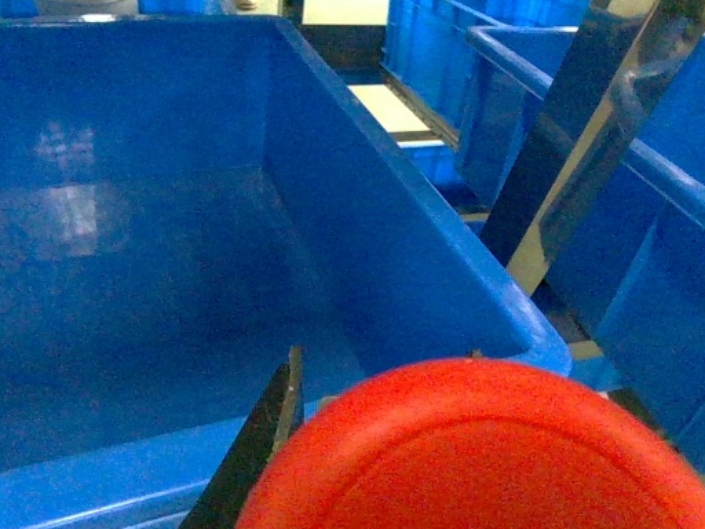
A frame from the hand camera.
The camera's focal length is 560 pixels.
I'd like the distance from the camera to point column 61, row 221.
21.3in or so.

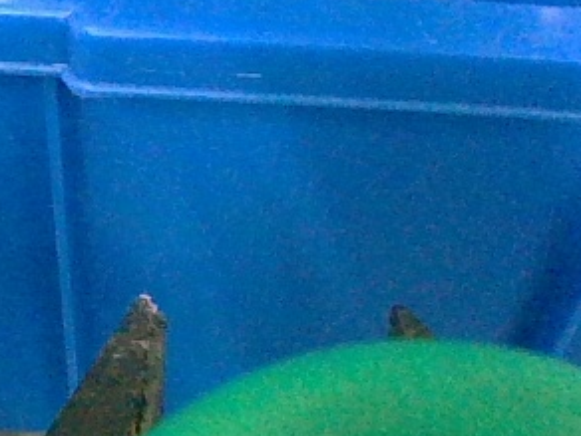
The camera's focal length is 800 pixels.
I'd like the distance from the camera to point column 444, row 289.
8.8in or so.

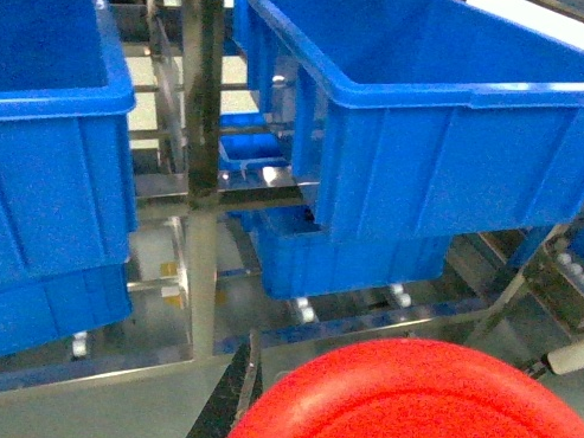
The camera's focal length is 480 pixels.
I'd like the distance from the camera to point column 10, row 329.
31.7in or so.

